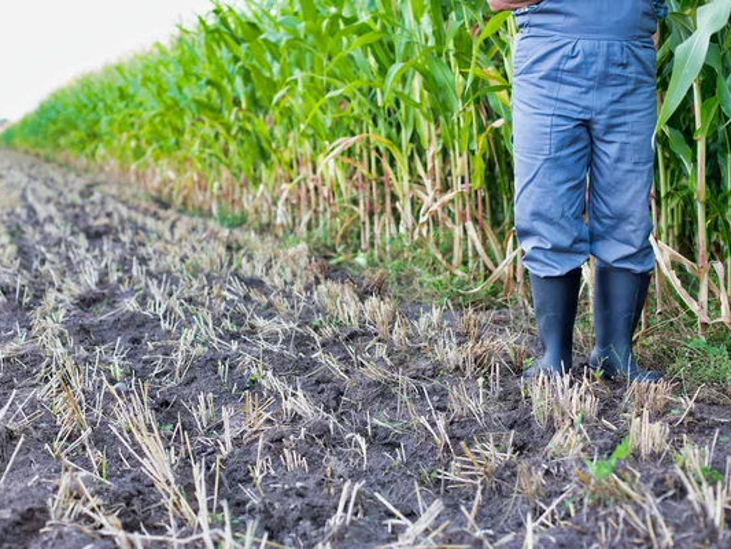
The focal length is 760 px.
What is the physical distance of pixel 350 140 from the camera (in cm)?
347

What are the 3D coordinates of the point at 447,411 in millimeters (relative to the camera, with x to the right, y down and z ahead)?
(207, 344, 1927)

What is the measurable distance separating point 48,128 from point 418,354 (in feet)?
48.9

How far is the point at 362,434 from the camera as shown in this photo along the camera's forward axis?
1.81 metres

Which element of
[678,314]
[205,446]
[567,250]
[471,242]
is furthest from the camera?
[471,242]

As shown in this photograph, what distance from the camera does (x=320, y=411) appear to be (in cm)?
190

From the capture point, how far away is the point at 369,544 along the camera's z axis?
1337mm

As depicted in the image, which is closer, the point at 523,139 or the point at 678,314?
the point at 523,139

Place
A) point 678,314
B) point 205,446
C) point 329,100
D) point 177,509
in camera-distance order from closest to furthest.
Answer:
point 177,509 → point 205,446 → point 678,314 → point 329,100

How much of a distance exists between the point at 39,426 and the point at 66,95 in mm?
12931

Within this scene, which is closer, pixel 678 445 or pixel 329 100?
pixel 678 445

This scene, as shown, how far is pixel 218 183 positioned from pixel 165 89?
3.35ft

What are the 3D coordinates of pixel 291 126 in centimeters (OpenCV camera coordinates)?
(-46, -91, 472)

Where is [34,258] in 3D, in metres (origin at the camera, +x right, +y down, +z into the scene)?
(-1.80, -0.09, 4.15)

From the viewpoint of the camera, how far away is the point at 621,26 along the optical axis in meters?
1.97

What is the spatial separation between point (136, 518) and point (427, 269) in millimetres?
2136

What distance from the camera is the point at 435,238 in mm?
3545

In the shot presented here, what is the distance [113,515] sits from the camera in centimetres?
137

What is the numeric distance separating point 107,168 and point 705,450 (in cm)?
1041

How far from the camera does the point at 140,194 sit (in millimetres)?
7779

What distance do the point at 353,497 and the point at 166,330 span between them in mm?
1521

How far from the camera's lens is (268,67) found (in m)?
4.43
